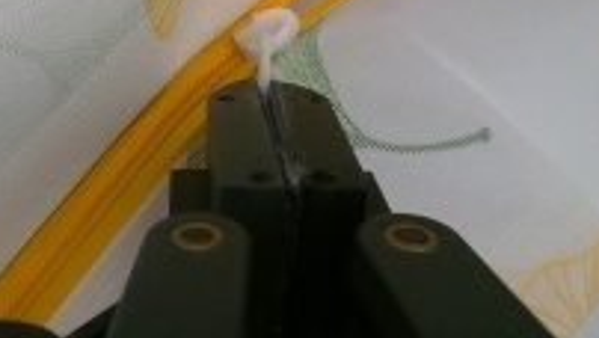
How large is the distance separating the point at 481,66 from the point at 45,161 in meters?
0.115

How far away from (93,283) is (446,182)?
0.089 metres

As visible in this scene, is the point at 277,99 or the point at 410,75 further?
the point at 410,75

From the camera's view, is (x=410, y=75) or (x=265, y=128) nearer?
(x=265, y=128)

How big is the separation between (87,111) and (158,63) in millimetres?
17

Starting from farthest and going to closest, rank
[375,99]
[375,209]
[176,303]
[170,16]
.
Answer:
1. [375,99]
2. [170,16]
3. [375,209]
4. [176,303]

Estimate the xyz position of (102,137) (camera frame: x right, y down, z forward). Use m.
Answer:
(-0.033, -0.005, 0.104)

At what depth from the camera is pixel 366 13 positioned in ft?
0.511

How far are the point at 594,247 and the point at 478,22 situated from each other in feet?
0.210

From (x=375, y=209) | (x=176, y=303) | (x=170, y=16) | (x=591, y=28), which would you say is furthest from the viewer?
(x=591, y=28)

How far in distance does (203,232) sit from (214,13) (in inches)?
2.33

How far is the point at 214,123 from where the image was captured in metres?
0.094

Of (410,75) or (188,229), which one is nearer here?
(188,229)

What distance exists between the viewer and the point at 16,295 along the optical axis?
0.094m

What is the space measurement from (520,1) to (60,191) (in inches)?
5.25

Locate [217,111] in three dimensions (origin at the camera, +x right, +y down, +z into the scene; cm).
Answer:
(-1.3, -0.9, 9.8)

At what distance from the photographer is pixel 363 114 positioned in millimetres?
145

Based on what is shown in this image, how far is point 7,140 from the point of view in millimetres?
93

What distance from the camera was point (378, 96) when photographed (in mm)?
150

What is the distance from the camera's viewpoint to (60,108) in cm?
9.8

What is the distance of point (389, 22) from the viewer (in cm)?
15.8

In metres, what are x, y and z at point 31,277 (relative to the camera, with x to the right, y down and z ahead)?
(-0.041, 0.017, 0.095)

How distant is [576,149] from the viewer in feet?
0.591
